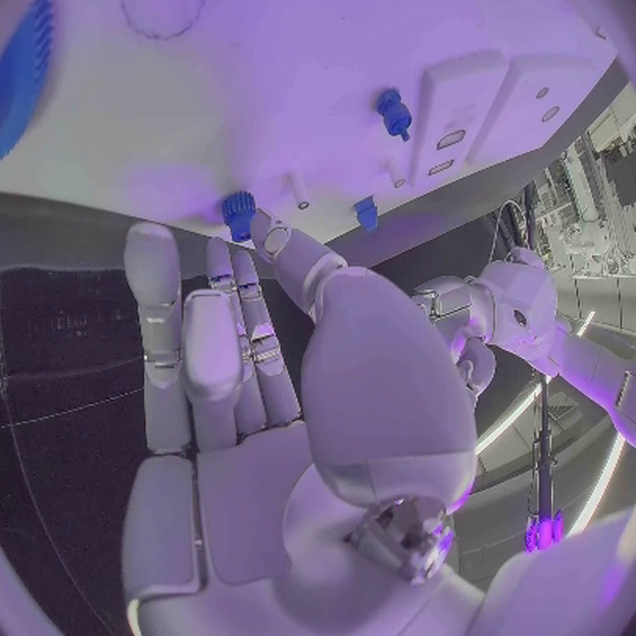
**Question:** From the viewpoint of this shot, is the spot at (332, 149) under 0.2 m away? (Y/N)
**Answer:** Y

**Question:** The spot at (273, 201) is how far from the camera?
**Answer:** about 14.1 cm

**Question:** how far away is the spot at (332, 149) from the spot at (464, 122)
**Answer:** about 9.5 cm

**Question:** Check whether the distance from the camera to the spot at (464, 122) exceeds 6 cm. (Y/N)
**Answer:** Y

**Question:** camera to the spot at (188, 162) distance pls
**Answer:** about 7.7 cm

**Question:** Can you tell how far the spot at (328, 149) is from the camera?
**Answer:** about 11.0 cm

